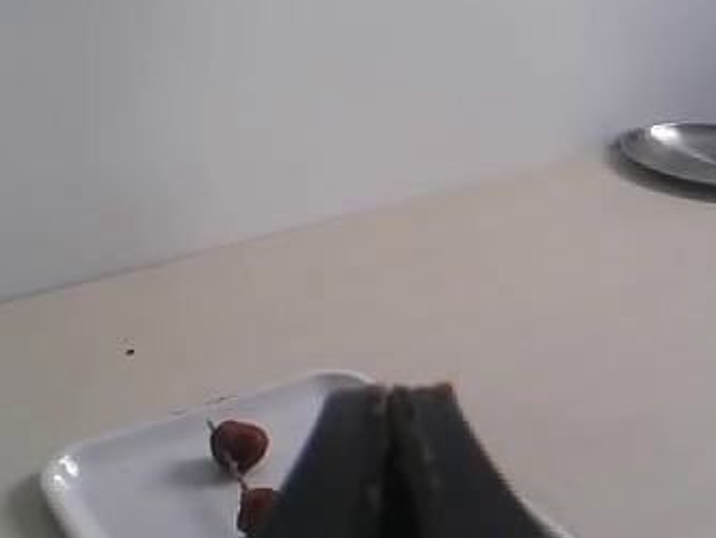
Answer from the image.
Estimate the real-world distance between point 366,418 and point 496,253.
72.3cm.

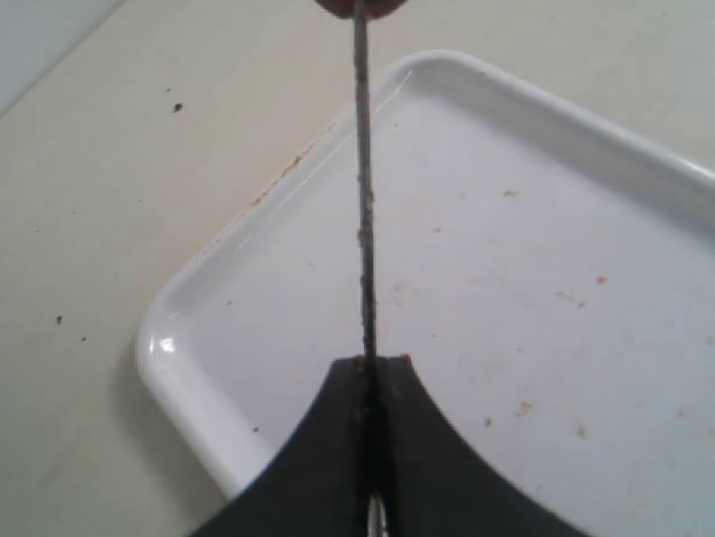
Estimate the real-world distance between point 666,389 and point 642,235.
5.6cm.

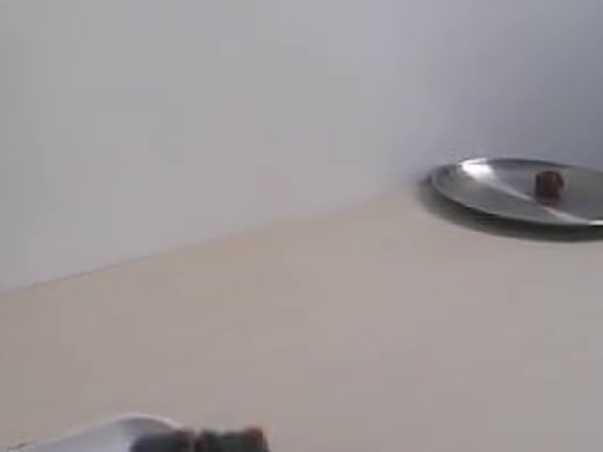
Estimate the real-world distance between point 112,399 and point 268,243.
29.6cm.

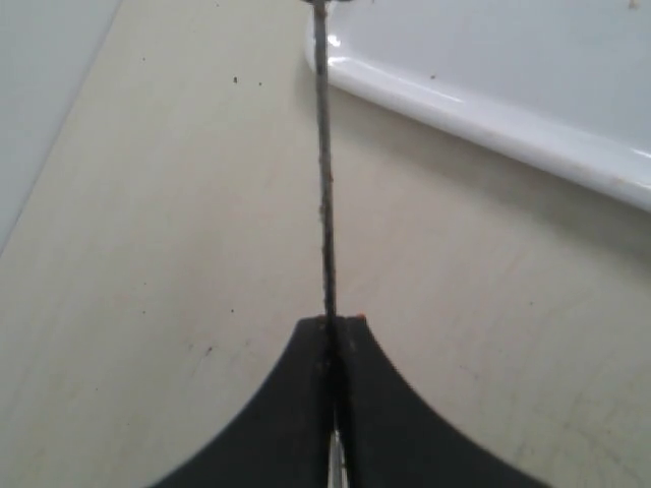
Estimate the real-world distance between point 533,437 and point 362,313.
7.2cm.

